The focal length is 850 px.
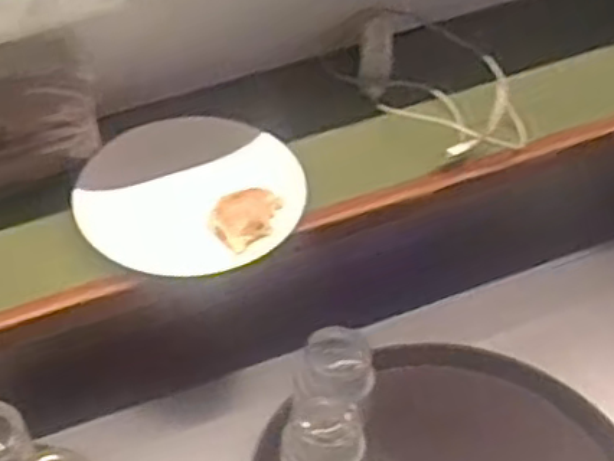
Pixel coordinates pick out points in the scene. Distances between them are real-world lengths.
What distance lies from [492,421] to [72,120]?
47.2 cm

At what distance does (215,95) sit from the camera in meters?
0.980

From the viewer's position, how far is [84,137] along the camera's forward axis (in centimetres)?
75.8

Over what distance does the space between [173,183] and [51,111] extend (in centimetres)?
12.7

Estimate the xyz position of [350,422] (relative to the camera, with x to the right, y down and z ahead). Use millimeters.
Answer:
(35, 155, 688)

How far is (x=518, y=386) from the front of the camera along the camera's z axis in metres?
0.821

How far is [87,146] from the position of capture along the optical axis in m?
0.757

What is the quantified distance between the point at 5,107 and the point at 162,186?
0.156 meters

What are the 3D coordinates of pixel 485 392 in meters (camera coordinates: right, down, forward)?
(0.164, 0.152, 0.819)

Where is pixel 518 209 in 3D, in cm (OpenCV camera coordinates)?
(32.2, -2.8, 141.1)

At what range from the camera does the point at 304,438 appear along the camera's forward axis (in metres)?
0.687

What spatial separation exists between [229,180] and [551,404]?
35.8 centimetres

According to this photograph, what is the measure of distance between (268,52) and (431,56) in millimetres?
237

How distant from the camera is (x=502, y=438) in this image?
0.807 meters

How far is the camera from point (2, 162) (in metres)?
0.746

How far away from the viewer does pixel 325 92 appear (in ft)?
3.189

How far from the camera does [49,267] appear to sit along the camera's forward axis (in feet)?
2.517

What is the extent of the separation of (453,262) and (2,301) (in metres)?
0.852
